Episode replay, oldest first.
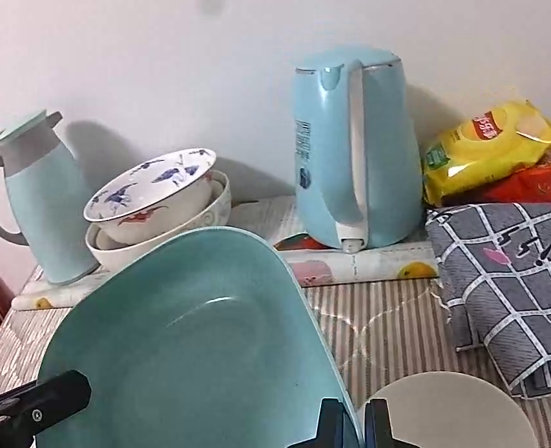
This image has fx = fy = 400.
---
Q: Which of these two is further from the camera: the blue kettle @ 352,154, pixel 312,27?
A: Pixel 312,27
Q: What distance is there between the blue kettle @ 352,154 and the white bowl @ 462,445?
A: 236 millimetres
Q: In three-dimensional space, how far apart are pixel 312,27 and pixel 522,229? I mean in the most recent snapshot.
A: 330 millimetres
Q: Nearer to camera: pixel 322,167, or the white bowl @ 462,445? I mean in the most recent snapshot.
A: The white bowl @ 462,445
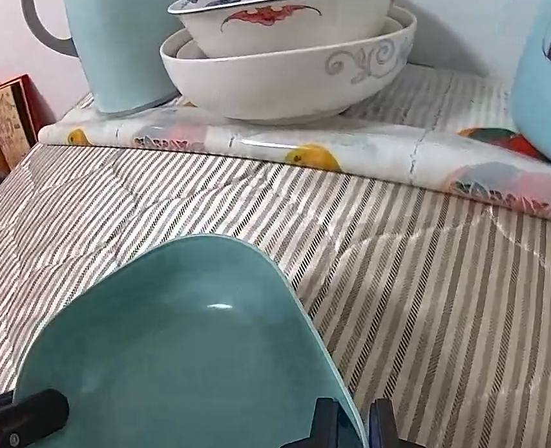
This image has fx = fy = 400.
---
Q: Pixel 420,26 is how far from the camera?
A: 334 millimetres
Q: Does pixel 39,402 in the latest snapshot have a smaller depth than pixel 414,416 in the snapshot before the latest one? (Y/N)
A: Y
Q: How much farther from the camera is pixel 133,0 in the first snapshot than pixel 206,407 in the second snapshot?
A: 296 millimetres
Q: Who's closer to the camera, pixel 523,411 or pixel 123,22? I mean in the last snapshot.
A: Pixel 523,411
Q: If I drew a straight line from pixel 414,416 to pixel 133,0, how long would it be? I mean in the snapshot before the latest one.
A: 555 millimetres
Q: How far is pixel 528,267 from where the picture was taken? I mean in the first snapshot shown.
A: 294 millimetres
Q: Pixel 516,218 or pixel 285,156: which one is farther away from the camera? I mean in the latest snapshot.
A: Pixel 285,156
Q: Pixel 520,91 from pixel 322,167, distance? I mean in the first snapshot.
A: 323 millimetres
